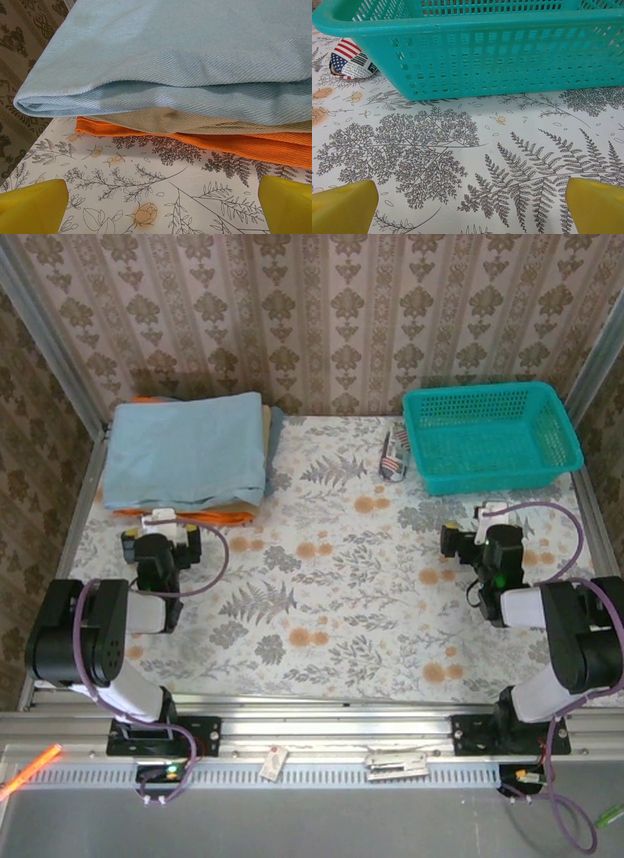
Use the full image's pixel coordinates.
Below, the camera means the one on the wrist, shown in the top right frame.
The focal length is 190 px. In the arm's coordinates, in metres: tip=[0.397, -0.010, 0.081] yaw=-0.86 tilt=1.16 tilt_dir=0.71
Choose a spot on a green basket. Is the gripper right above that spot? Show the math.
Green basket: pixel (507, 68)
Where the gripper would land: (471, 222)
Error right in the image ≈ 0.037 m
Error up in the image ≈ 0.118 m
Image right, in the arm's axes = (cos(yaw), sin(yaw)) = (cos(-0.86), sin(-0.86)) = (0.652, -0.758)
Image up, in the arm's axes = (-sin(yaw), cos(yaw)) = (0.758, 0.652)
Move = error right * image right + error up * image up = 0.037 * (0.652, -0.758) + 0.118 * (0.758, 0.652) = (0.114, 0.049) m
New position = tip + move = (0.397, -0.010) + (0.114, 0.049) = (0.511, 0.039) m
Distance to move = sqrt(0.114^2 + 0.049^2) = 0.124 m
Lined up (within 0.02 m)? 0.124 >= 0.02, so no
